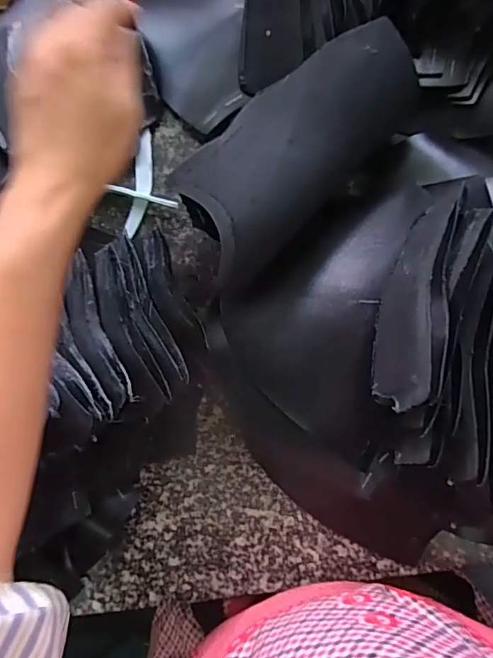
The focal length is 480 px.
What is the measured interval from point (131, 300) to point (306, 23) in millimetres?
230

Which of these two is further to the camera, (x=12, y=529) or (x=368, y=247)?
(x=368, y=247)

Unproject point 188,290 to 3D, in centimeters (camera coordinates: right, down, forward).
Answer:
(-4.5, -3.0, 37.2)

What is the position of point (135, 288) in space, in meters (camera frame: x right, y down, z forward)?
(-0.077, -0.028, 0.333)

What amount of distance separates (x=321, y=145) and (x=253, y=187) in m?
0.06

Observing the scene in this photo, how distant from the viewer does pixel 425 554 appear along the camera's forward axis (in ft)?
1.09

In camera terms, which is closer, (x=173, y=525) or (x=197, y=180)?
(x=197, y=180)

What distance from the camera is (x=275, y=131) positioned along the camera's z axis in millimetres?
322

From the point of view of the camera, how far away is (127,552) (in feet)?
1.16

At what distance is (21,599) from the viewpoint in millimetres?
224

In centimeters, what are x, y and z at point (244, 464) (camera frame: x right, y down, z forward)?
(-0.1, 9.9, 35.4)

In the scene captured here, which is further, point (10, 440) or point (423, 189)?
point (423, 189)

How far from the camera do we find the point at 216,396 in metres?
0.36

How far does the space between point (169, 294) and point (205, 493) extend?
0.486 ft

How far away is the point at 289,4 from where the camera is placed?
0.34 m

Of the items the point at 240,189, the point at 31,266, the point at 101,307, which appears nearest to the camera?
the point at 31,266

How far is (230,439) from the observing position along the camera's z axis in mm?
357

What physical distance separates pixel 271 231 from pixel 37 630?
25.0 centimetres

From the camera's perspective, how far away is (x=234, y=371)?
0.34 meters

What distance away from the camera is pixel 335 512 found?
337mm

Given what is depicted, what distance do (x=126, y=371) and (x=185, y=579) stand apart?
0.520ft

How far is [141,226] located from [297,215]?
0.13 m

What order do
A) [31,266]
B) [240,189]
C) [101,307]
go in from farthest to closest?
[101,307] > [240,189] > [31,266]
